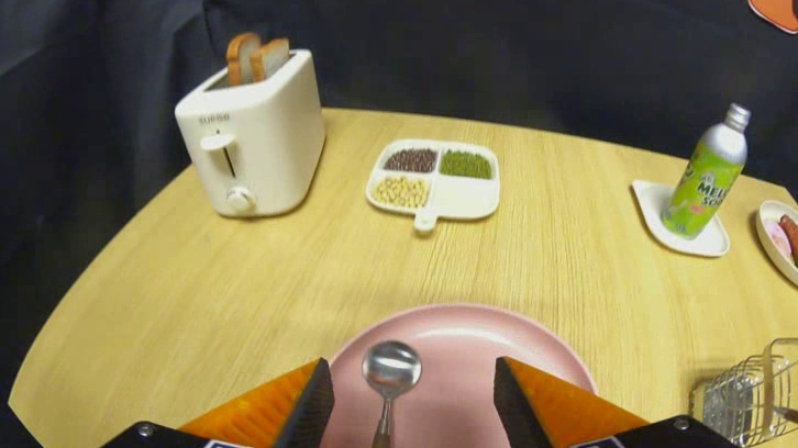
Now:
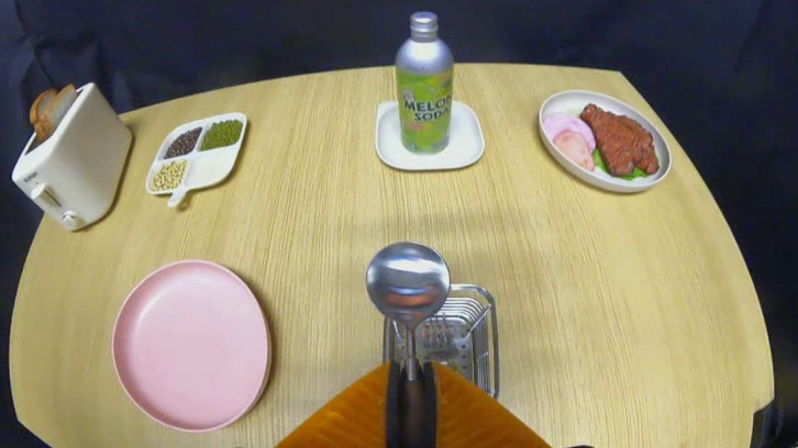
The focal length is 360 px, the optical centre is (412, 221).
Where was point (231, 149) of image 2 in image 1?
[487, 184]
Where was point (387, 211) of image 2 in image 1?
[667, 288]
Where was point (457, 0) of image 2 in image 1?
[687, 92]
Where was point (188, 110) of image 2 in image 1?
[397, 127]
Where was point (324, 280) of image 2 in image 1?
[624, 352]
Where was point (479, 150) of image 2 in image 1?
[725, 243]
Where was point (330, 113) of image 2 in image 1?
[584, 176]
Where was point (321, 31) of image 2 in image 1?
[557, 89]
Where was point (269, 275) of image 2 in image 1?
[562, 339]
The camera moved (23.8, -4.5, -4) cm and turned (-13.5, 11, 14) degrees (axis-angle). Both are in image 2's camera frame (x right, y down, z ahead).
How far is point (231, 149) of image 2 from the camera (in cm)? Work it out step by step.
In image 1: (487, 184)
Lens distortion: too large to triangulate
Depth by eye ~ 44.9 cm
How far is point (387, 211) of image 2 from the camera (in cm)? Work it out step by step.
In image 1: (667, 288)
Lens distortion: too large to triangulate
Depth by eye ~ 39.6 cm
